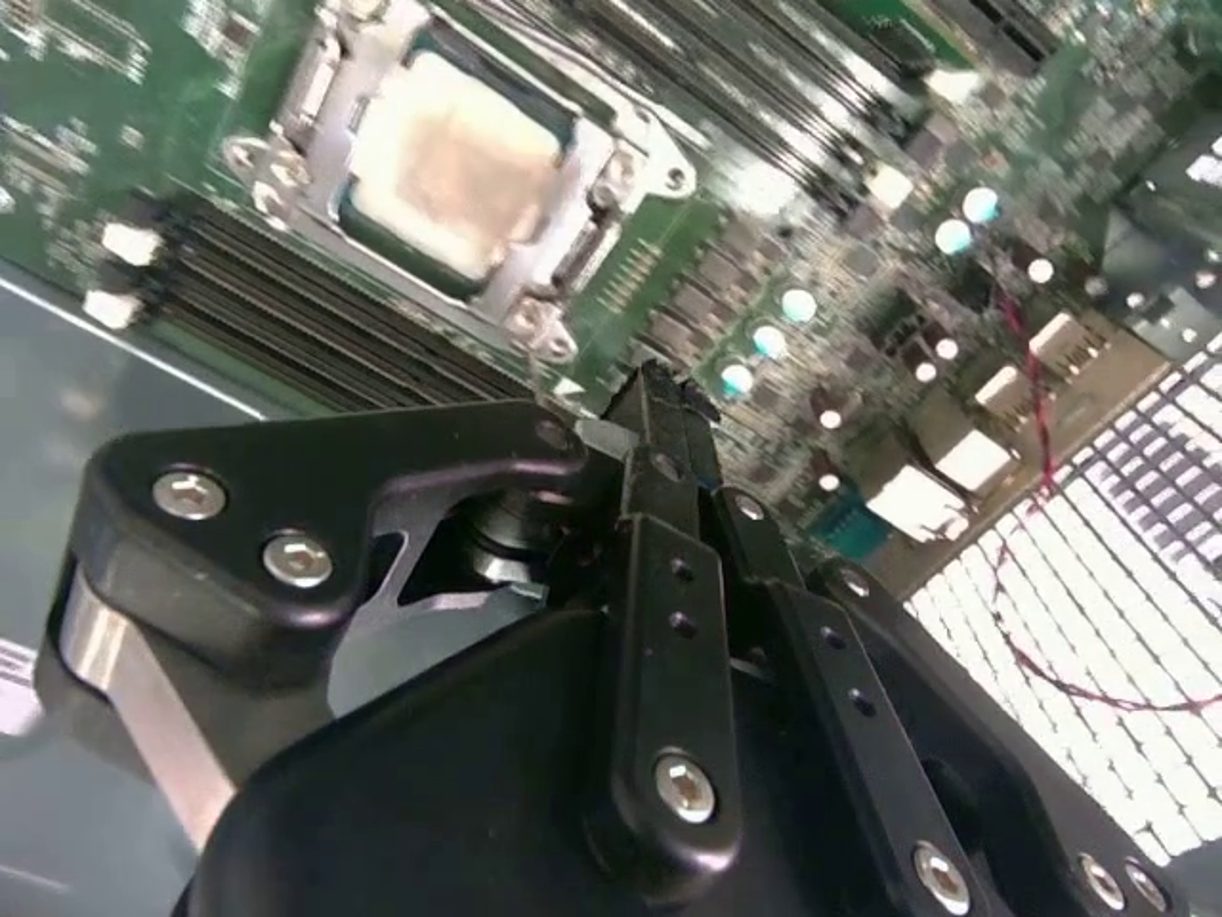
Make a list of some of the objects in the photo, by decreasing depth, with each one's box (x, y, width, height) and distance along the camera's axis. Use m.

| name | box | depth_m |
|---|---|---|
| green circuit board | [0, 0, 1222, 535] | 0.207 |
| metal mesh grille | [909, 336, 313, 526] | 0.163 |

